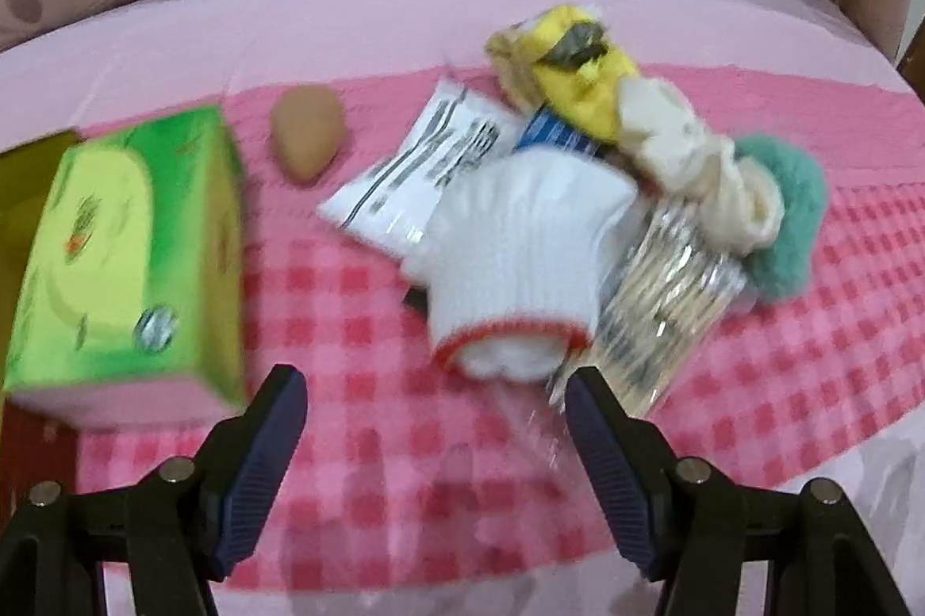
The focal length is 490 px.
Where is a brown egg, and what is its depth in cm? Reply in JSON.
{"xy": [308, 116], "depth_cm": 24.0}
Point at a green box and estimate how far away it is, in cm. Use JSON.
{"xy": [127, 317], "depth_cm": 13.9}
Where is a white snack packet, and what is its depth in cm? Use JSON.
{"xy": [462, 128], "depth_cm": 25.7}
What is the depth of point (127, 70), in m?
0.330
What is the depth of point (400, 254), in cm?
21.9
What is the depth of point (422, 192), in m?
0.228
